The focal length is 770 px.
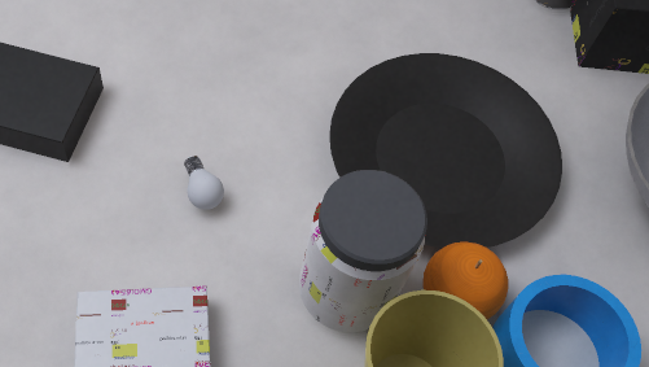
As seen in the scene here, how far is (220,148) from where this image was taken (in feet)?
2.138

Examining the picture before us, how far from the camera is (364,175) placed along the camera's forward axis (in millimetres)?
509

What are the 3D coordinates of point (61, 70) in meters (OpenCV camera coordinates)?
(-0.220, -0.095, 0.637)

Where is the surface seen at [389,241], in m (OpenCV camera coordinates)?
(0.041, 0.037, 0.486)

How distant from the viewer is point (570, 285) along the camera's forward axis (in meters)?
0.570

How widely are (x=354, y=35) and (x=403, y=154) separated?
0.456 feet

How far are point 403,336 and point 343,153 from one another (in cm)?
16.7

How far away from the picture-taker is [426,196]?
0.647 meters

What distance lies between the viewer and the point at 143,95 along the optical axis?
67.0 cm

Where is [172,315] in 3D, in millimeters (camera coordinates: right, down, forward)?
(-108, 94, 541)

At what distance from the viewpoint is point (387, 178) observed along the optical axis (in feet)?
1.674

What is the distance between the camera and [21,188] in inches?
23.96

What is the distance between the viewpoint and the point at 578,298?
584mm

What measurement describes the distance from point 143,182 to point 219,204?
66 mm

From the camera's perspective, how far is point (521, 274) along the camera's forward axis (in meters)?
0.625
